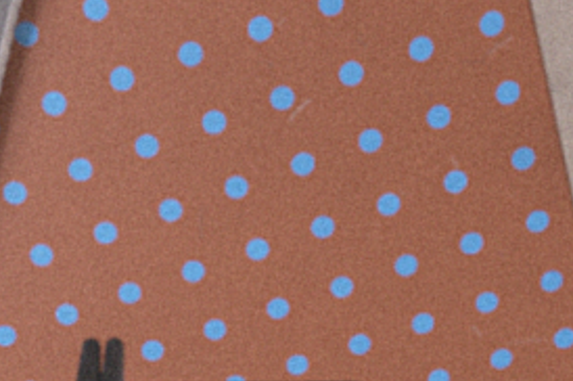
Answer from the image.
Query: Moving forward 0.2 m along where it's aimed, does the hand stay short of point (x=239, y=74)? Yes or no?
Result: No
Query: Work out how far left or right point (x=239, y=74) is from the claw. (in meters) Roughly is fine. Tell me briefly.
Result: From here, 0.04 m right.
